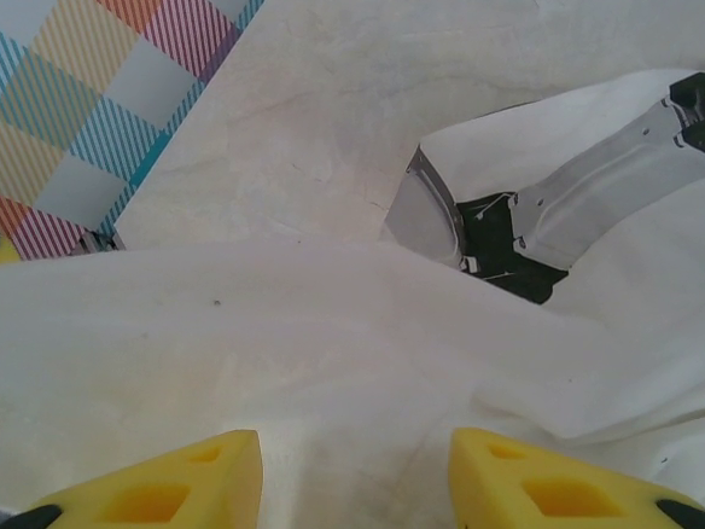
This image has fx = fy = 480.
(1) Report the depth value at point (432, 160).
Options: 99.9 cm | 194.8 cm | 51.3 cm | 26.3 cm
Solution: 26.3 cm
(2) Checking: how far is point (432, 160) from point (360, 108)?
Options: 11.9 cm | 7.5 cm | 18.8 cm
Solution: 18.8 cm
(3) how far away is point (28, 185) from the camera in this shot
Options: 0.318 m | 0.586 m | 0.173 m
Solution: 0.586 m
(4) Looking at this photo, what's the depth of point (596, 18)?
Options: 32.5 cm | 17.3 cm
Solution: 32.5 cm
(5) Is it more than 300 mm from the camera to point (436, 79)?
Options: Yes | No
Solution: Yes
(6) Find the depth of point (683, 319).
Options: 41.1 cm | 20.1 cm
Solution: 20.1 cm
